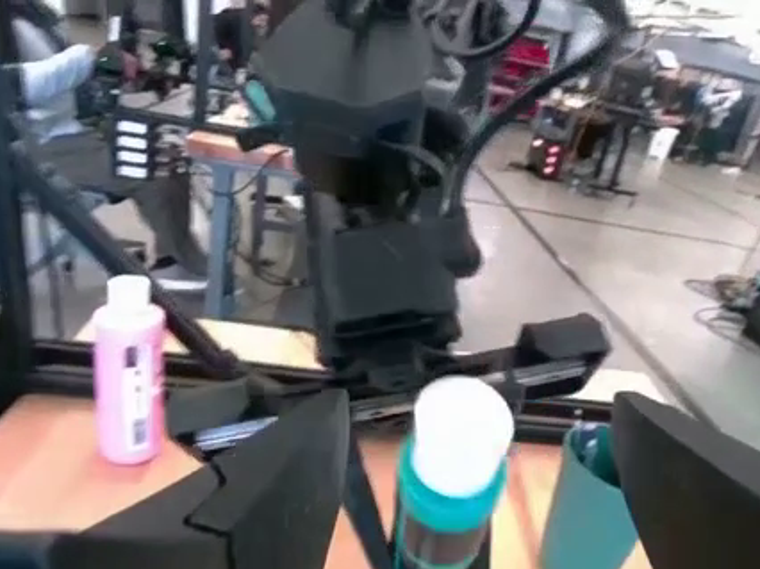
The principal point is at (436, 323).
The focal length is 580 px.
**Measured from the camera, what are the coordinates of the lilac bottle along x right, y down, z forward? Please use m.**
(-0.236, 0.003, 0.446)

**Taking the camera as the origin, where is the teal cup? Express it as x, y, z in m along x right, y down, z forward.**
(0.120, 0.165, 0.436)

